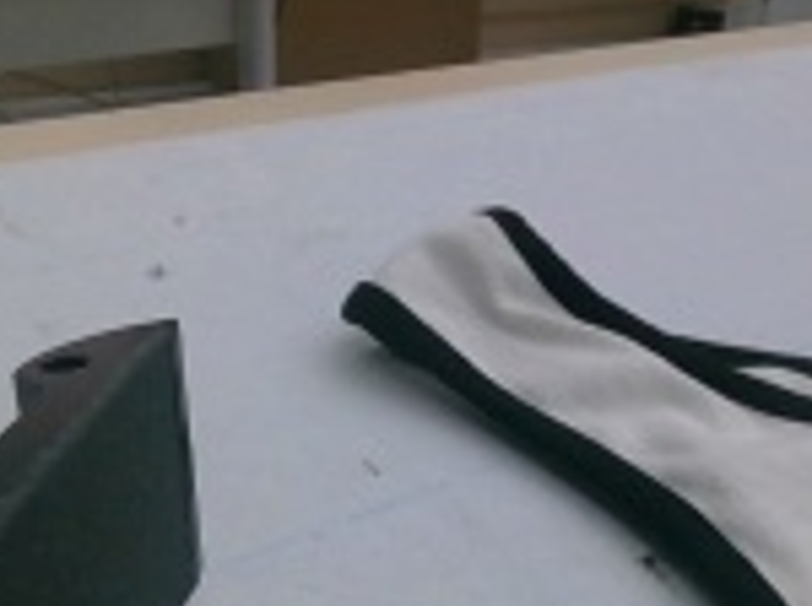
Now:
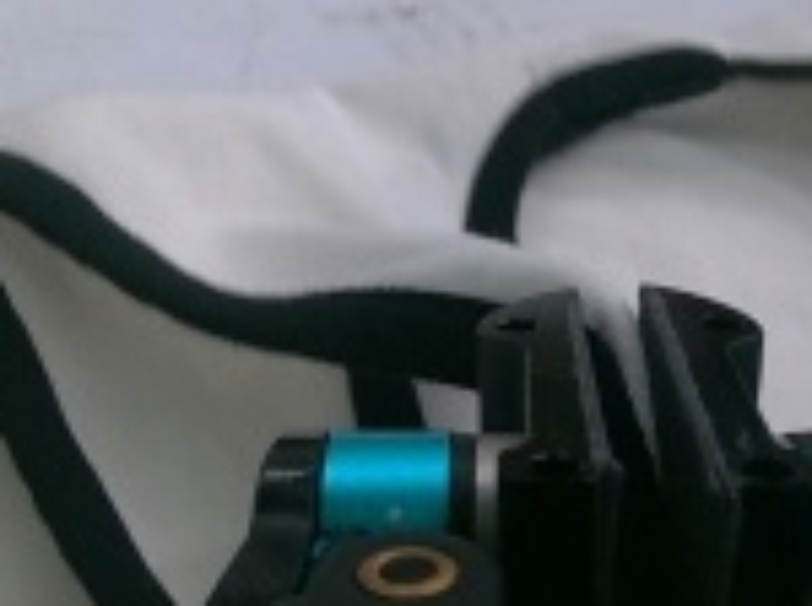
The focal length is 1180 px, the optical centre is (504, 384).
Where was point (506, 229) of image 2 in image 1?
out of view
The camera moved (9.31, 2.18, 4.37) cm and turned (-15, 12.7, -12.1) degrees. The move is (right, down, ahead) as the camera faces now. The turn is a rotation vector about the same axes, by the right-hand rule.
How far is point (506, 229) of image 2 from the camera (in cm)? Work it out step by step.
Same point in image 1: out of view, so can't triangulate
Estimated depth ≈ 21.3 cm
